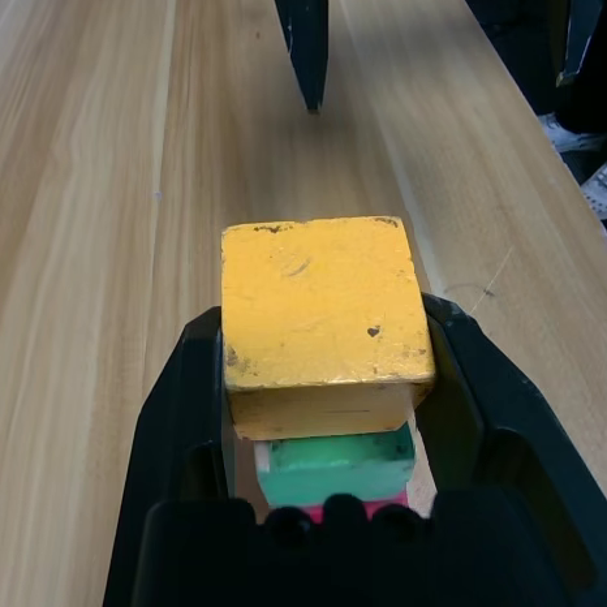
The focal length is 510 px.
What's the straight distance from the green block at [301, 470] over to the yellow block at [330, 352]? I get 4.2cm.
between the green block at [301, 470] and the yellow block at [330, 352] which is further from camera It's the green block.
need width of the yellow block at [330, 352] Maybe 4.1cm.
